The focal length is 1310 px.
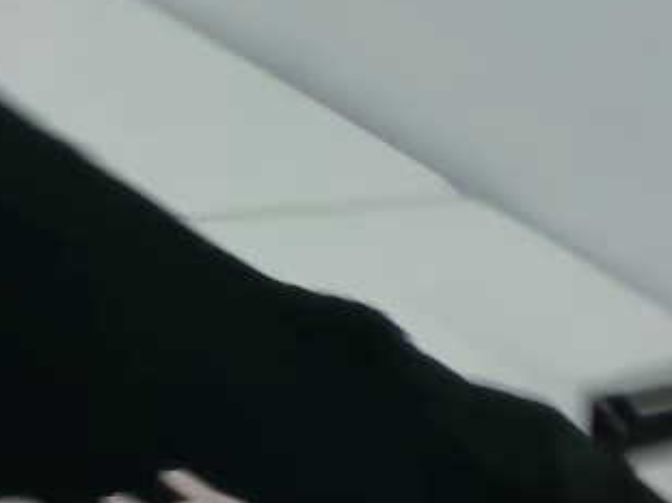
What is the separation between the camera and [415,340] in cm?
66.2

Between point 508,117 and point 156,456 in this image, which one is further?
point 508,117

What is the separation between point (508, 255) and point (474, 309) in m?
0.143

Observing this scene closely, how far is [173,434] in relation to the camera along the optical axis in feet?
1.509

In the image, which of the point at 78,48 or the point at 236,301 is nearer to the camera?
the point at 236,301

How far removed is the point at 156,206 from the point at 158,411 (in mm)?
202

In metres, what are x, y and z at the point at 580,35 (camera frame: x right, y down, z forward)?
(0.170, -0.152, 0.945)

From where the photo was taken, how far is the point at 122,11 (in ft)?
3.329

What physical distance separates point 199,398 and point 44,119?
0.270m

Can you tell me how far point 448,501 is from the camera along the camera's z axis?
503mm

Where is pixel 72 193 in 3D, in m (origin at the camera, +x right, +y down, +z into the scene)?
(-0.125, -0.028, 0.618)

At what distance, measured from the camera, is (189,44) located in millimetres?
1016

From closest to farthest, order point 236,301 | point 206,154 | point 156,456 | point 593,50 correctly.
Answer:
point 156,456 < point 236,301 < point 206,154 < point 593,50

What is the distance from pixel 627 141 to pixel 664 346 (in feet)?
0.525

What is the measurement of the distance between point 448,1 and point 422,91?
70mm

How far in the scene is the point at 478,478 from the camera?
532mm

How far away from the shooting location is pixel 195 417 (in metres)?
0.478

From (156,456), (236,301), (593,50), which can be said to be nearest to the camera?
(156,456)

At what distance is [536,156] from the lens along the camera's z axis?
0.970 metres

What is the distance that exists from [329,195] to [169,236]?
21.1 cm

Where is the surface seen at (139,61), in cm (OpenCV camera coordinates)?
(-13.6, -13.2, 90.3)

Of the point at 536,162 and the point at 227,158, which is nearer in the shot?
the point at 227,158

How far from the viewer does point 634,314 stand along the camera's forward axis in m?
0.892
